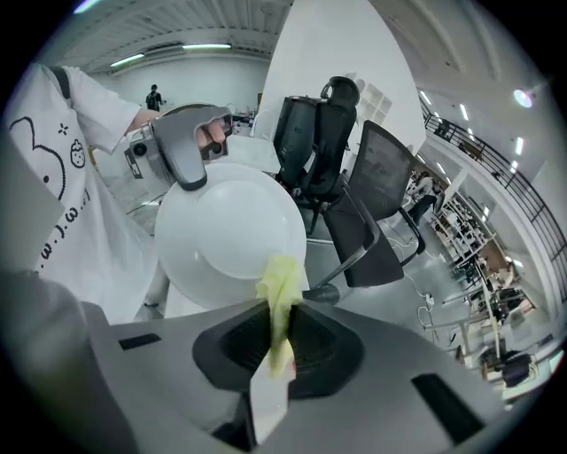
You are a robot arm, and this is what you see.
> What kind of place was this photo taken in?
A large indoor workshop or office
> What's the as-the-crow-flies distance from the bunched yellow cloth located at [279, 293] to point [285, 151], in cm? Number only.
152.6
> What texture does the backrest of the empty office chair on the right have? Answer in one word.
Mesh
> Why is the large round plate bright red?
The large round plate is white, not red.
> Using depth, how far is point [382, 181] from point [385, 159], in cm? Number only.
12.4
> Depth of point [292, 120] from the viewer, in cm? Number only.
112.7
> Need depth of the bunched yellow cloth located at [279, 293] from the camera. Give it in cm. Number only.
7.9
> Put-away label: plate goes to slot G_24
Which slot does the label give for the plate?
Slot G_24
